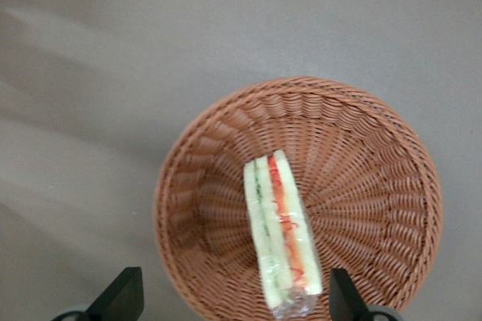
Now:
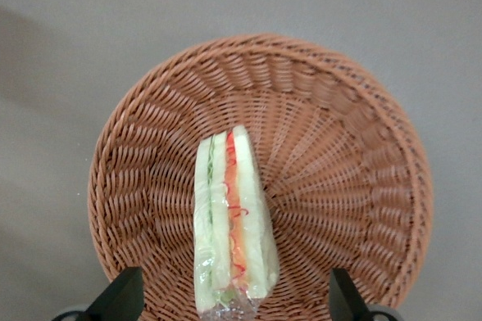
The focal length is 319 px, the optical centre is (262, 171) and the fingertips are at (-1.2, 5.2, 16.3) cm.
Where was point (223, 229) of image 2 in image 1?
[280, 241]
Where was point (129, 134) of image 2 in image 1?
[187, 163]
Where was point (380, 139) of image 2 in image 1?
[397, 156]
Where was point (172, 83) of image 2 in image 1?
[223, 119]
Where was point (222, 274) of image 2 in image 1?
[287, 278]
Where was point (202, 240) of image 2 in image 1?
[264, 250]
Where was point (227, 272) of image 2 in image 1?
[290, 275]
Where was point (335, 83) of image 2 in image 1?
[359, 113]
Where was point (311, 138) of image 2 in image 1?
[337, 157]
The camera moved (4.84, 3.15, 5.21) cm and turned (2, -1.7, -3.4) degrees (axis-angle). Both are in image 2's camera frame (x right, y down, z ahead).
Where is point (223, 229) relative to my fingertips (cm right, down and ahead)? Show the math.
Same point in image 1: (280, 241)
Lens distortion: small
Without the rotation = (280, 241) rotated by (-2, 1.7, 3.4) degrees = (285, 254)
Parallax in x = 285 - 223 = 62 px
Pixels from centre = 285 - 262 = 23 px
Depth = (focal length * move right - pixels from centre * move ahead) / parallax = (319 * 4.84 - 23 * 5.21) / 62 = (1543.96 - 119.83) / 62 = 1424.13 / 62 = 23.0 cm
Right of the camera = (x - centre x) * depth / focal length = (223 - 262) * 23.0 / 319 = -2.8 cm
Down from the camera = (y - centre y) * depth / focal length = (229 - 171) * 23.0 / 319 = 4.2 cm
Offset = (right, down, depth) - fingertips = (-2.8, 4.2, 23.0) - (-1.2, 5.2, 16.3) = (-1.6, -1.0, 6.7) cm
If I closed now, would that point be between the fingertips? no
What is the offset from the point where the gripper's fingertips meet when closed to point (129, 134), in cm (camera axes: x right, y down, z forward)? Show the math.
Same point in image 1: (187, 163)
Lens distortion: small
Without the rotation = (187, 163) rotated by (-2, 1.7, 3.4) degrees = (197, 170)
Parallax in x = 197 - 129 = 68 px
Pixels from centre = 197 - 262 = -65 px
Depth = (focal length * move right - pixels from centre * move ahead) / parallax = (319 * 4.84 - (-65) * 5.21) / 68 = (1543.96 - (-338.65)) / 68 = 1882.61 / 68 = 27.7 cm
Right of the camera = (x - centre x) * depth / focal length = (129 - 262) * 27.7 / 319 = -11.5 cm
Down from the camera = (y - centre y) * depth / focal length = (134 - 171) * 27.7 / 319 = -3.2 cm
Offset = (right, down, depth) - fingertips = (-11.5, -3.2, 27.7) - (-1.2, 5.2, 16.3) = (-10.3, -8.4, 11.4) cm
If I closed now, would that point be between the fingertips? no
